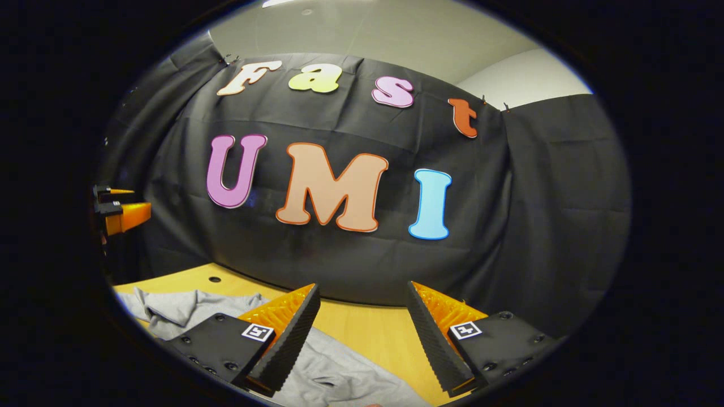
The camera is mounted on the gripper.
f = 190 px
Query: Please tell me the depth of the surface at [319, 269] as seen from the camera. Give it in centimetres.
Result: 63
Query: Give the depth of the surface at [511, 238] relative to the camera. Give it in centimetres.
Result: 63
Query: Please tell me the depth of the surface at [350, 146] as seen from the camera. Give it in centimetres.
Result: 66
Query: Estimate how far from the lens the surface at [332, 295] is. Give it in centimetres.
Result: 64
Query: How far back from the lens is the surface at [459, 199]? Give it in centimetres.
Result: 70
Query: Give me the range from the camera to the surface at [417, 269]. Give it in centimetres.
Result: 64
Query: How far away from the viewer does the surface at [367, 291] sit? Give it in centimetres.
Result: 64
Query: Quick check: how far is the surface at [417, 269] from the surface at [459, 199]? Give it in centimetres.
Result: 37
